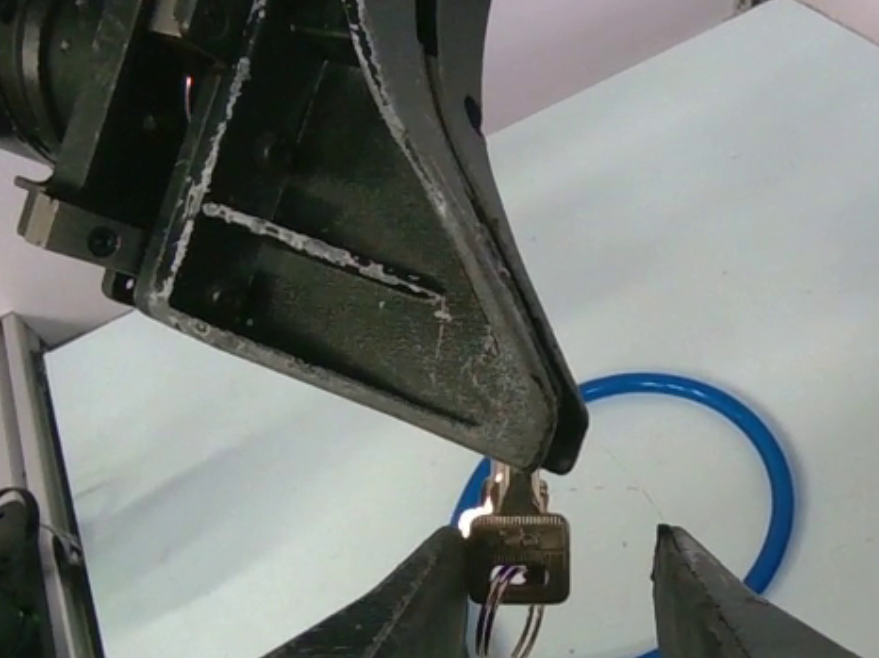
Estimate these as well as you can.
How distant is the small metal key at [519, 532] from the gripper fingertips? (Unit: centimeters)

1.3cm

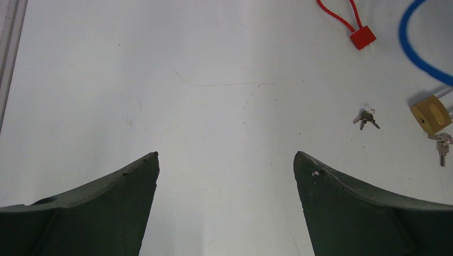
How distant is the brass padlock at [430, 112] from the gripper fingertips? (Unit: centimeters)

41.4cm

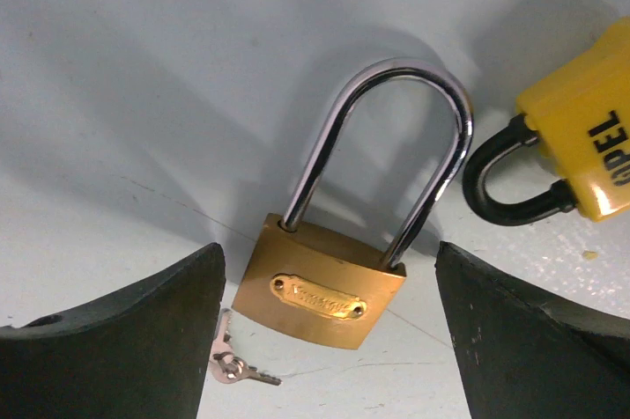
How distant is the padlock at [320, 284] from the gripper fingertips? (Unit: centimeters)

1.4cm

